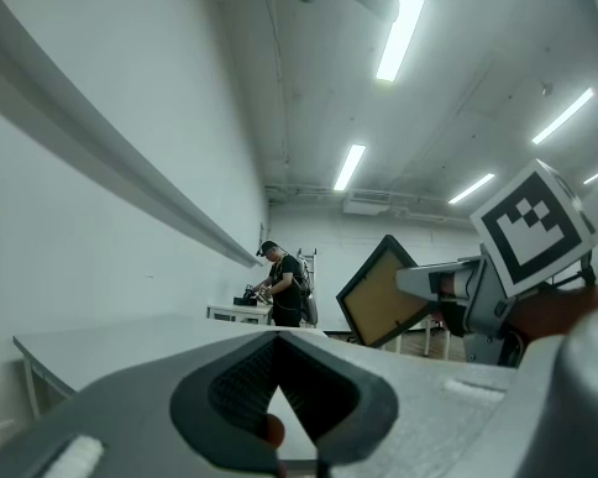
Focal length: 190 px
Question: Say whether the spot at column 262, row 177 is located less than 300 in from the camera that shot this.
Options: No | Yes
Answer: Yes

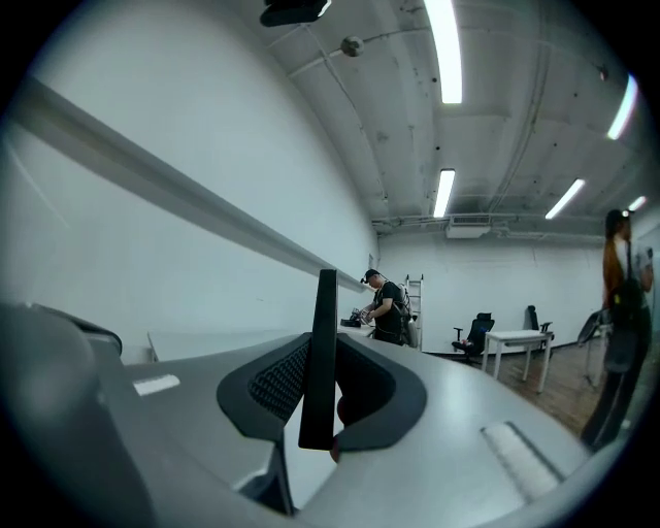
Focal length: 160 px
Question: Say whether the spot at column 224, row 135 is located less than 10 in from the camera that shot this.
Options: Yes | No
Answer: No

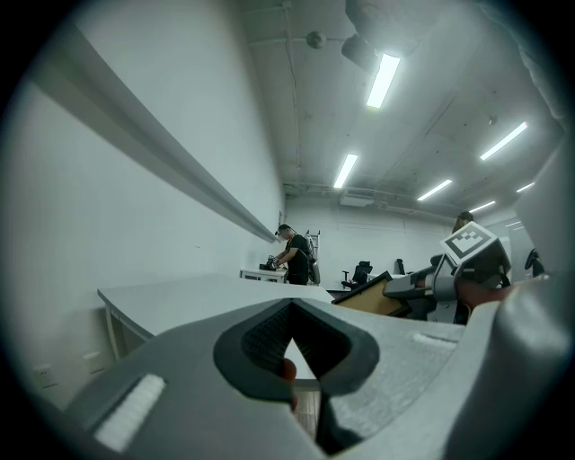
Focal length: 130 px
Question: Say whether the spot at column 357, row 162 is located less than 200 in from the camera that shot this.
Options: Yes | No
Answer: Yes

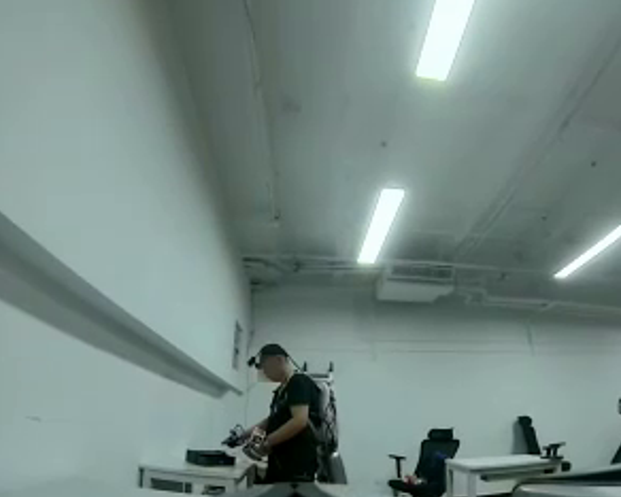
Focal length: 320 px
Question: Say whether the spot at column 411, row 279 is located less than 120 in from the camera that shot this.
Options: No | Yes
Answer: No

